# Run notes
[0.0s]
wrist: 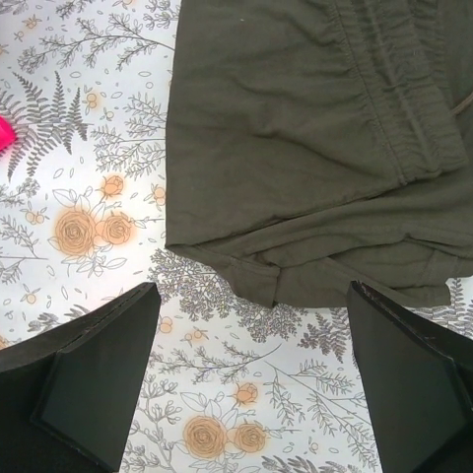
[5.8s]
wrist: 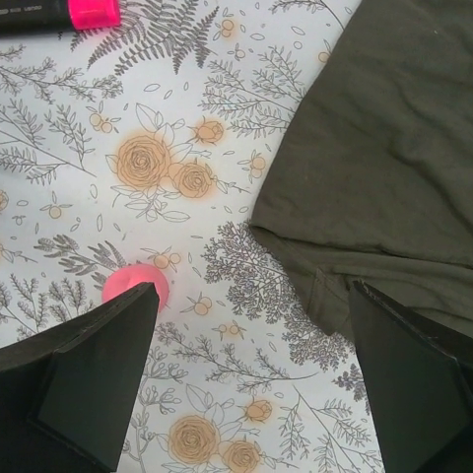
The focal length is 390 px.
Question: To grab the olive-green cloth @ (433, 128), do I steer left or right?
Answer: Right.

